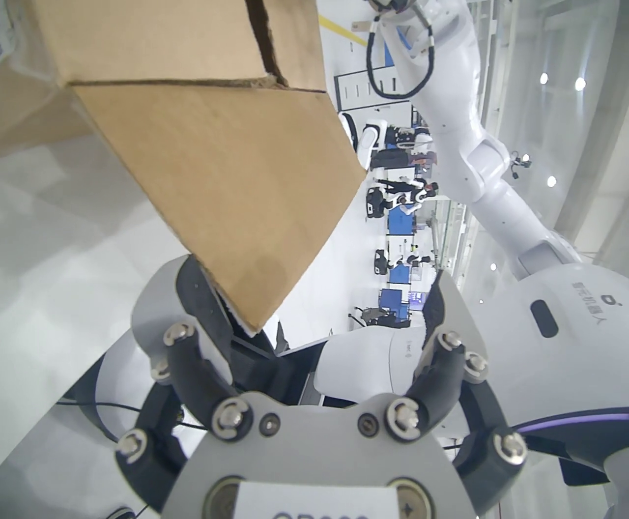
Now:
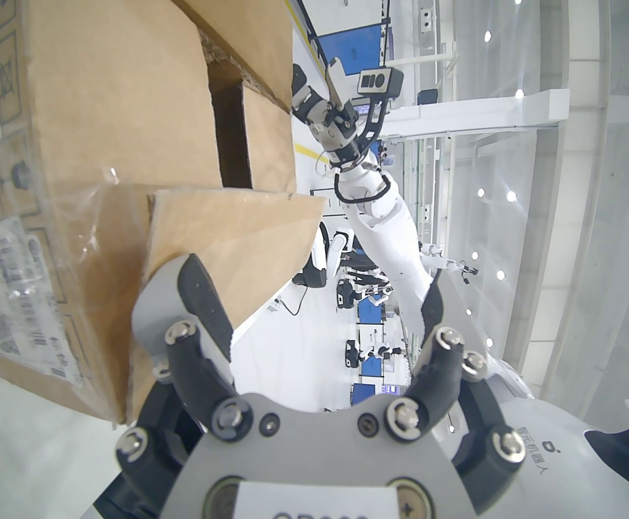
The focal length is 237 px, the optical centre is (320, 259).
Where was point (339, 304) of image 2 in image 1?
[368, 214]
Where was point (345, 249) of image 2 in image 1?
[376, 146]
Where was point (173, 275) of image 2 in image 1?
moved
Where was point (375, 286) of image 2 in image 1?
[408, 194]
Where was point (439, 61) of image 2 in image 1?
out of view
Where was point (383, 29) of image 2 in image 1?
out of view
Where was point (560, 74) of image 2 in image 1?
out of view
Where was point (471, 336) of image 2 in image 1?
on the gripper
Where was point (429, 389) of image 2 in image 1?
on the gripper
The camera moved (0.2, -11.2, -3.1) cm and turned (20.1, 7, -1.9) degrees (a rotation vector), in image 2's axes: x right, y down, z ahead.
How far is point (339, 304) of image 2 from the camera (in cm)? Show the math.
Same point in image 1: (368, 214)
Lens distortion: small
With the camera's turn undone = (368, 214) rotated by (-20.1, -7, 1.9) degrees = (338, 299)
Disparity in y = 299 - 304 = -5 px, too small to triangulate
Depth ≈ 468.9 cm
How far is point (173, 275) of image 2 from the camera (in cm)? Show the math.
Same point in image 1: it moved, so can't triangulate
Depth ≈ 9.1 cm
